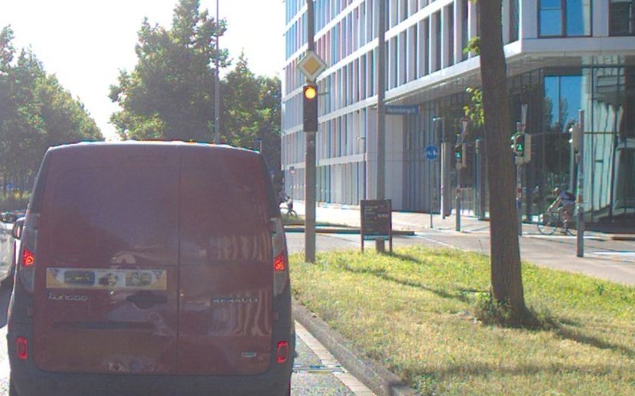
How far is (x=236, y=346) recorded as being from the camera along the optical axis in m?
7.49

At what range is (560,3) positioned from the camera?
2003 inches

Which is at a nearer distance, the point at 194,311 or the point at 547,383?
the point at 194,311

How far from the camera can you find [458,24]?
200 ft

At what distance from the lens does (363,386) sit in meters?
10.4

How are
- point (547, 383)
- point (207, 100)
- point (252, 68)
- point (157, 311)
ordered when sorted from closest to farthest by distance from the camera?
point (157, 311) < point (547, 383) < point (207, 100) < point (252, 68)

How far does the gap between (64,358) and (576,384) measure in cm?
386

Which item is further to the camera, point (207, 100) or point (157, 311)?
point (207, 100)

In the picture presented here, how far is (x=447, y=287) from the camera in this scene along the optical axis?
18498 millimetres

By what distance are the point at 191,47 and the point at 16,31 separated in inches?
381

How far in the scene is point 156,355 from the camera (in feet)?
24.3

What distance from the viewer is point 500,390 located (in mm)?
8919

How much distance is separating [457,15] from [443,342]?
5060 cm

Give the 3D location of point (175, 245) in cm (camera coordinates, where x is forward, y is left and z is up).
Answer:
(744, 83, -27)

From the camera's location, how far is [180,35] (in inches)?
2659

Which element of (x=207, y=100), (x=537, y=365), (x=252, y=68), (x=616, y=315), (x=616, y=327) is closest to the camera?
(x=537, y=365)

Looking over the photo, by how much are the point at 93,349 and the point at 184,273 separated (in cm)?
70

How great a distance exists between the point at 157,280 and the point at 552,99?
1942 inches

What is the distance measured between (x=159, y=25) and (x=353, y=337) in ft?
192

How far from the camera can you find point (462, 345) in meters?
11.5

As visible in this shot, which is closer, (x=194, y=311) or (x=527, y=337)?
(x=194, y=311)

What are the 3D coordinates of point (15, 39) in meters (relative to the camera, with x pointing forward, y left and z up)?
(67.64, 16.26, 8.17)

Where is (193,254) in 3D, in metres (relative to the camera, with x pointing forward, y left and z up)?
(7.46, 0.72, -0.32)
